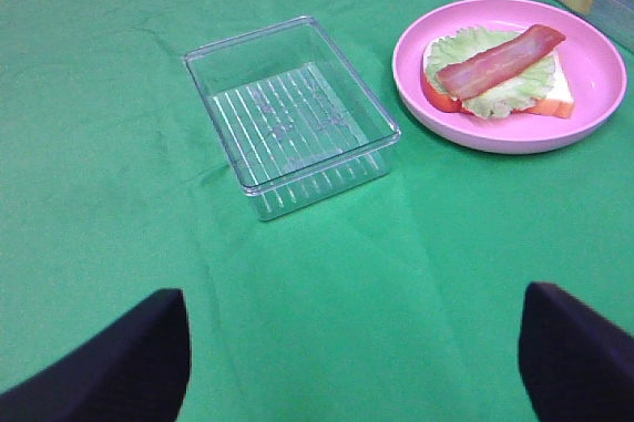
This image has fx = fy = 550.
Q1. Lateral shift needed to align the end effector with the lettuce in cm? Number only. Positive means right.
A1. 15.4

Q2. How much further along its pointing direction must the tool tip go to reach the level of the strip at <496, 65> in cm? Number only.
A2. 40.7

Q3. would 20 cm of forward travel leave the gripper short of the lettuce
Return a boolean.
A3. true

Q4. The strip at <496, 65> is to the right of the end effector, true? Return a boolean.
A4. true

